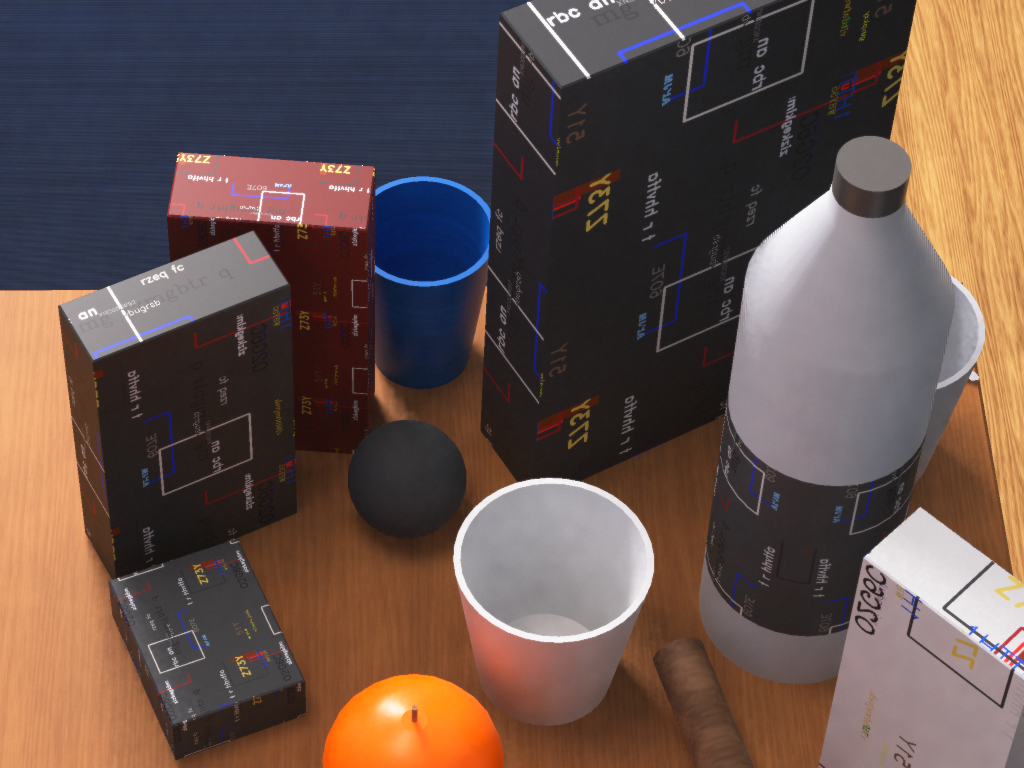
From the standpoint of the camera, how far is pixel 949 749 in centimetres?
131.7

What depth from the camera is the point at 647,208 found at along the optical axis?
138.9 centimetres

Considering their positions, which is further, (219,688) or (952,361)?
(952,361)

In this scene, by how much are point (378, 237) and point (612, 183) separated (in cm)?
20.7

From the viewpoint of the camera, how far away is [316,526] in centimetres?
150.6

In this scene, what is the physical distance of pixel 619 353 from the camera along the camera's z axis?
1.463 m

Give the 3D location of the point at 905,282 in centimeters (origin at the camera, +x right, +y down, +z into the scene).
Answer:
(16.0, -4.1, 126.8)

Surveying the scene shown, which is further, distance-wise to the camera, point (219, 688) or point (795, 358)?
point (219, 688)

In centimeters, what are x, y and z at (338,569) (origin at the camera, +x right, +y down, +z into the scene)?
(-8.3, 8.8, 149.1)

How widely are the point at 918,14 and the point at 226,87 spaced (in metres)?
1.182

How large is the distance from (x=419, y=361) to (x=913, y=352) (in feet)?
1.090

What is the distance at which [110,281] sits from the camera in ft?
6.813

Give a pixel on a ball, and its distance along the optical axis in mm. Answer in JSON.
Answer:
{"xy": [407, 479], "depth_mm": 1462}

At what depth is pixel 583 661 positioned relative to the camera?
1386mm

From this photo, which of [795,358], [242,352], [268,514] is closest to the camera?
[795,358]

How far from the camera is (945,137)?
112.79 inches

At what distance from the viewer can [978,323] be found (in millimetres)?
1474

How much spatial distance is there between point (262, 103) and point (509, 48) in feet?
2.113
